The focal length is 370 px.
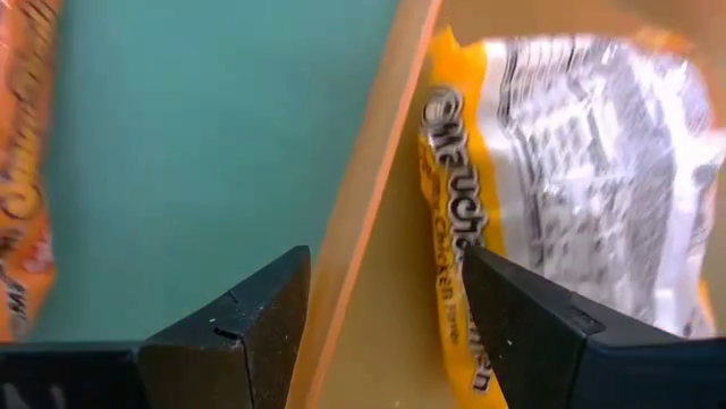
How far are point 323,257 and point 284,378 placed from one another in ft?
0.171

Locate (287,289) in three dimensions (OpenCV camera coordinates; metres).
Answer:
(-0.016, 0.018, 0.079)

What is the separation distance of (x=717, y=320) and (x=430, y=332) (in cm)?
13.8

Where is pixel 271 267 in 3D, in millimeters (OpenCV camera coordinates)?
(-21, 15, 87)

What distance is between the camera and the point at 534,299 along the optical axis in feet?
0.242

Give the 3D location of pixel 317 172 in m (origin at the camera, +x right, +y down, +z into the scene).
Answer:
(-0.015, -0.011, 0.127)

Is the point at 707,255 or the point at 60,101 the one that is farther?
the point at 707,255

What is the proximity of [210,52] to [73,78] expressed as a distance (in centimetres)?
4.1

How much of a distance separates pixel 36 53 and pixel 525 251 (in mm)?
150

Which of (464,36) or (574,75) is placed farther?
(464,36)

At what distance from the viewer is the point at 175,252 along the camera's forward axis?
0.117m

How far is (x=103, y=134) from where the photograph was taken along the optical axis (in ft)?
0.370

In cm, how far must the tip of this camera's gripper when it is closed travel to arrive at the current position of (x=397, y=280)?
2.5

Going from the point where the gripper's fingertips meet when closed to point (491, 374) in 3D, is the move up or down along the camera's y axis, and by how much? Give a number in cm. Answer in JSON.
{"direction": "down", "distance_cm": 3.2}

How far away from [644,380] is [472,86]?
7.9 centimetres

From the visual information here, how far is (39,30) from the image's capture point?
4.12 inches

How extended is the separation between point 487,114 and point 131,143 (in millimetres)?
108

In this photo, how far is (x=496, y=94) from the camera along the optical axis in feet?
0.337

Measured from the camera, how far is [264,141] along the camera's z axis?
4.85 inches

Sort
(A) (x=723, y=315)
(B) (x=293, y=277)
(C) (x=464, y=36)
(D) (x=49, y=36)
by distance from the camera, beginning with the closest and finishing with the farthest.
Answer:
(B) (x=293, y=277), (D) (x=49, y=36), (C) (x=464, y=36), (A) (x=723, y=315)

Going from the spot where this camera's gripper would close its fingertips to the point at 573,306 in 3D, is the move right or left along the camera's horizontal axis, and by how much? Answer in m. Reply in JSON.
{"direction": "right", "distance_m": 0.030}

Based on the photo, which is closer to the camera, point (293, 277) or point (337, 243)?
point (293, 277)

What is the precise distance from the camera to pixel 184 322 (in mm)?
62

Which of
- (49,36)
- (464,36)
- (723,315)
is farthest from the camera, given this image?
(723,315)

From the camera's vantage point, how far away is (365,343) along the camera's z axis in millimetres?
131

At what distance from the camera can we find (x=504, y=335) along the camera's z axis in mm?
86

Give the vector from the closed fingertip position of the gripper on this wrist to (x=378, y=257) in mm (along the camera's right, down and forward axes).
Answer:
(-4, 0, 22)
